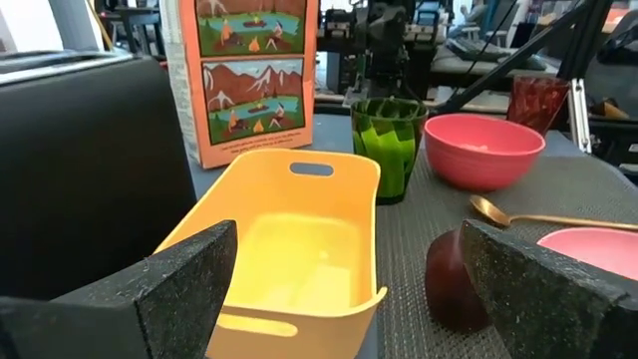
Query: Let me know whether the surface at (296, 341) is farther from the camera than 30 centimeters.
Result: nope
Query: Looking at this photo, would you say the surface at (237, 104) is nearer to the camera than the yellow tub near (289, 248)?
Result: nope
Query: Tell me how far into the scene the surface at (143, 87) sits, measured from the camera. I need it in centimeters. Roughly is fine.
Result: approximately 25 centimeters
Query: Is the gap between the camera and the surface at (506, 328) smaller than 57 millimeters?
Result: nope
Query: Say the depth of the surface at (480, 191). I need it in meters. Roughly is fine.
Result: approximately 0.44 meters
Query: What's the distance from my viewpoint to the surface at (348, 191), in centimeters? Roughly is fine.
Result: approximately 35 centimeters
